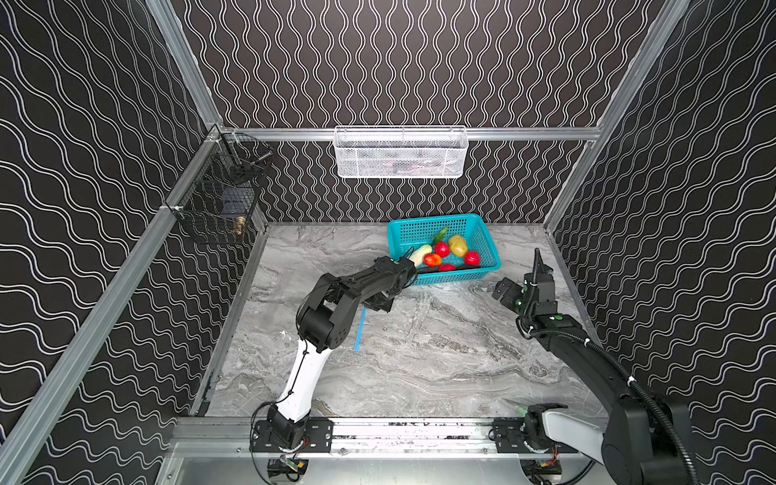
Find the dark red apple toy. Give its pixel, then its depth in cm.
(442, 249), 108.3 cm
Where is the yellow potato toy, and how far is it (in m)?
(457, 245), 1.103 m
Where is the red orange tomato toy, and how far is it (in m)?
(431, 259), 1.049 m
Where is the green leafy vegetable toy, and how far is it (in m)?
(439, 238), 1.116 m
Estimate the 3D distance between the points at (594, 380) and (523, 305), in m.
0.25
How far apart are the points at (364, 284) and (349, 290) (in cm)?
5.4
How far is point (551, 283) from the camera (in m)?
0.66
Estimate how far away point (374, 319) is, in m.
0.97
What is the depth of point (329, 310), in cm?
61.2
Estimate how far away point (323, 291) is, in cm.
59.6
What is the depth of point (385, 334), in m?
0.94
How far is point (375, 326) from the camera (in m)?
0.95
